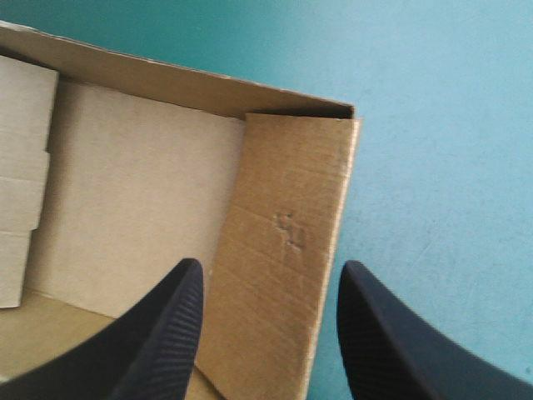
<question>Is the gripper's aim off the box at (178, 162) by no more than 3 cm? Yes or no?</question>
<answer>No.</answer>
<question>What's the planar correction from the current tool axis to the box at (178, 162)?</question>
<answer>68 mm left; 24 mm down.</answer>
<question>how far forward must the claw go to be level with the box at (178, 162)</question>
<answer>193 mm.</answer>
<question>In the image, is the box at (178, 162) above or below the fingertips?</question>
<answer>Above.</answer>
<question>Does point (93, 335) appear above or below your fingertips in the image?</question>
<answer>Below.</answer>
